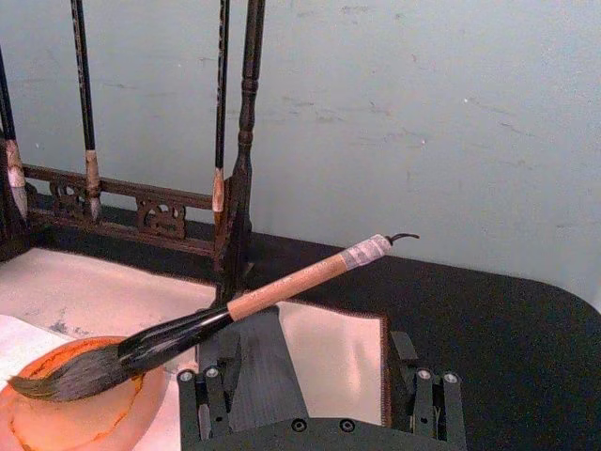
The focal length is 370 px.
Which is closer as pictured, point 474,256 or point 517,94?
point 517,94

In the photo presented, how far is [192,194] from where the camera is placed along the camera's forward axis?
0.331 meters

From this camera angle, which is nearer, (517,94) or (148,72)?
(517,94)

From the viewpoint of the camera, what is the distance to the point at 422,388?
0.426ft

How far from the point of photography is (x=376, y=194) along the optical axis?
18.83 inches

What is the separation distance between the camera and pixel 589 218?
1.433ft

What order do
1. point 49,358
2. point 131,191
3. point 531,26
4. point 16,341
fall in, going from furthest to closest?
point 531,26 > point 131,191 > point 16,341 > point 49,358

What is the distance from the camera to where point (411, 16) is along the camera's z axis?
396mm

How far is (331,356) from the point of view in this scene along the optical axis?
1.013 feet

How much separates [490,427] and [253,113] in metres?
0.294

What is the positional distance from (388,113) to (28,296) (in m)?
0.420

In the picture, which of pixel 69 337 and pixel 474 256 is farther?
pixel 474 256

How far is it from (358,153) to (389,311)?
0.198m

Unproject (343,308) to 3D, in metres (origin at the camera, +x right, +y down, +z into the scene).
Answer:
(0.045, 0.084, 0.374)

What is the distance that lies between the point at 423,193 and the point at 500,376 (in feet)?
0.754

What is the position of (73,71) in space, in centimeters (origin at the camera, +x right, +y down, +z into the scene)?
(-30.5, -20.9, 49.7)

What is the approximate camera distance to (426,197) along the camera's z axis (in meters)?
0.467

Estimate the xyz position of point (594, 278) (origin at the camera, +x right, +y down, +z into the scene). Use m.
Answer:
(0.373, 0.066, 0.461)

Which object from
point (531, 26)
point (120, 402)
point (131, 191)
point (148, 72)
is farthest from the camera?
point (148, 72)

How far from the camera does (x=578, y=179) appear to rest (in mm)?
424

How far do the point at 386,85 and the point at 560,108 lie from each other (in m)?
0.190

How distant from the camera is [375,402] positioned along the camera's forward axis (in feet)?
0.886

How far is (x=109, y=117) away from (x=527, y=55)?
52.2 centimetres
